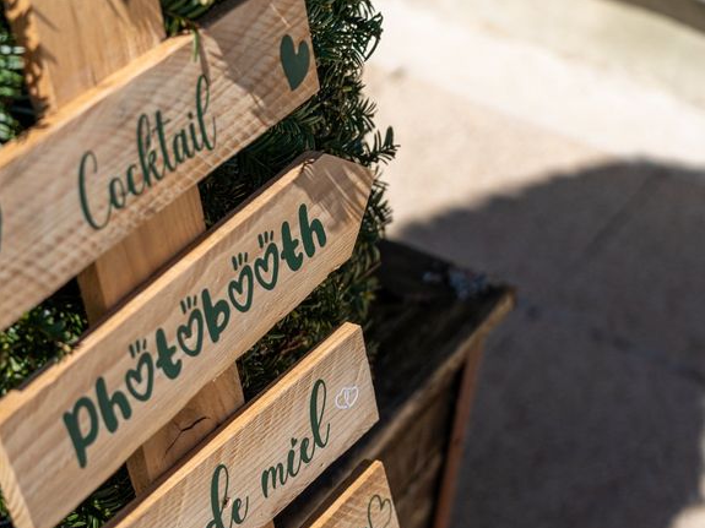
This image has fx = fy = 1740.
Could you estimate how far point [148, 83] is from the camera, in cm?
131.0 cm
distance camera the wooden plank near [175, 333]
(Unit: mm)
1374 mm
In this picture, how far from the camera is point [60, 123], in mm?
1257 mm
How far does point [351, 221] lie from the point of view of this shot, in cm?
153.8 cm
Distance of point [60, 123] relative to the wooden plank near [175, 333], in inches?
8.2 in
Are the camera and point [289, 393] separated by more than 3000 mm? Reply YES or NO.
NO
